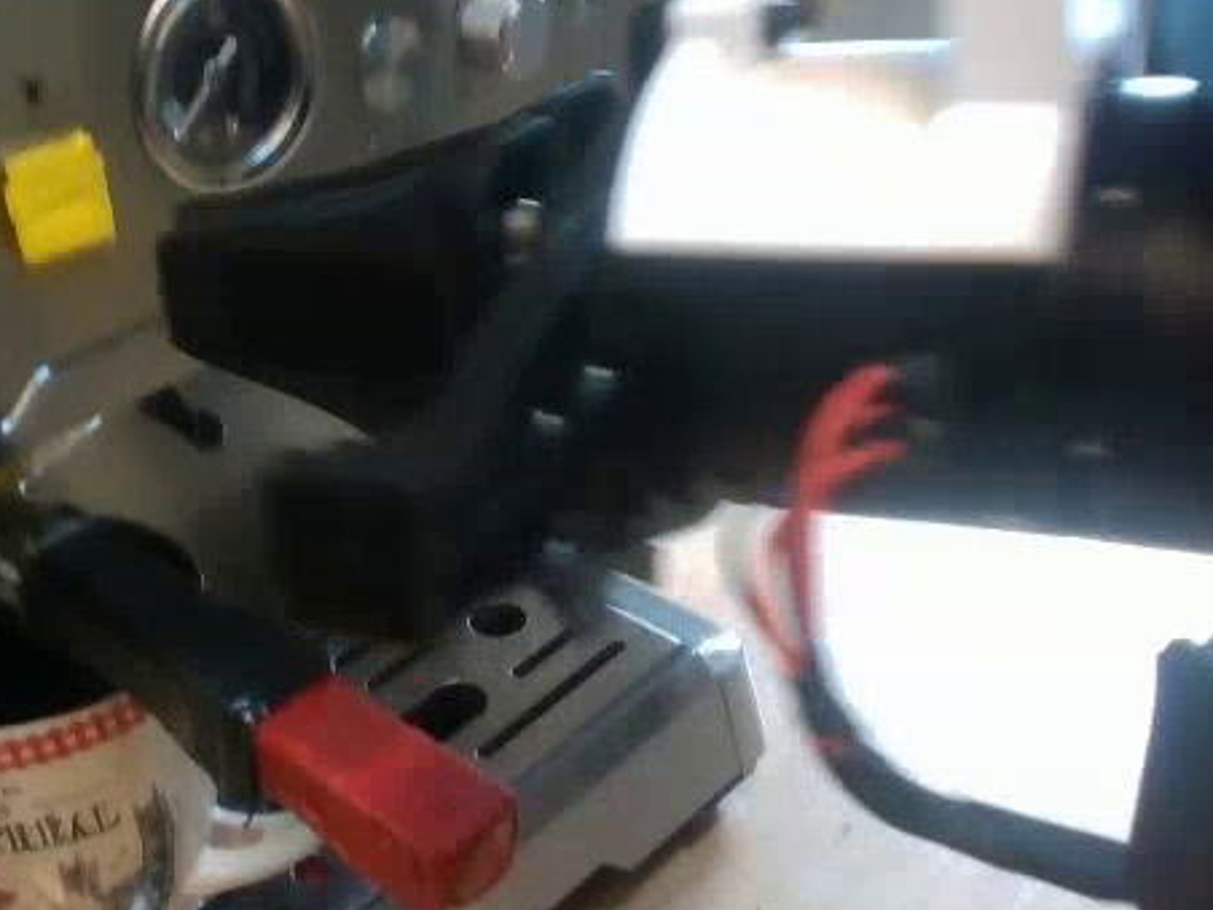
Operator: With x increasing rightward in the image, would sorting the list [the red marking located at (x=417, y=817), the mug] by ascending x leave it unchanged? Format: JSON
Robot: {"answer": "no"}
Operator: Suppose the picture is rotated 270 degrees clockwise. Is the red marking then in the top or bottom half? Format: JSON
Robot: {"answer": "bottom"}
